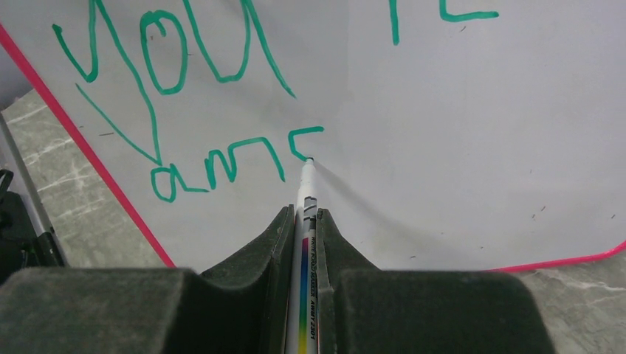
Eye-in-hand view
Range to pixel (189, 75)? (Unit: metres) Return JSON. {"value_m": 0.160}
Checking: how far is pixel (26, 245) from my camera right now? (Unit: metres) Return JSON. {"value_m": 0.350}
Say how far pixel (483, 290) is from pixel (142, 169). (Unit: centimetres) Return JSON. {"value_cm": 20.3}
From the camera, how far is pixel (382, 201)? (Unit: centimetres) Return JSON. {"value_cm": 20.8}
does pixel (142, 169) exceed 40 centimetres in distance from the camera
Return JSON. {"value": false}
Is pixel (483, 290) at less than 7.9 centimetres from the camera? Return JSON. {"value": true}
